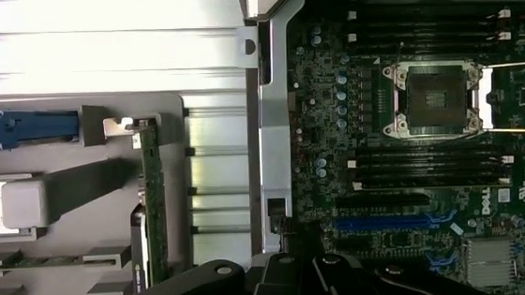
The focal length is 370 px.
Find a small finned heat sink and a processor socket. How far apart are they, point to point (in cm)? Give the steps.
Small finned heat sink: at (490, 260), depth ≈ 35.3 cm
Processor socket: at (434, 95), depth ≈ 35.3 cm
Gap in the image plane ≈ 16.9 cm
Depth gap = 35.3 − 35.3 = 0.0 cm
Straight-line distance = √(gap in the image plane² + depth gap²) = √(16.9² + 0.0²) = 16.9 cm
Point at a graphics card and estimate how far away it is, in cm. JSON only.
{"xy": [152, 204], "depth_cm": 30.2}
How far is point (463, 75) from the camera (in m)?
0.352
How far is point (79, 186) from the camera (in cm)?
27.3
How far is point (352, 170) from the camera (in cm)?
34.5
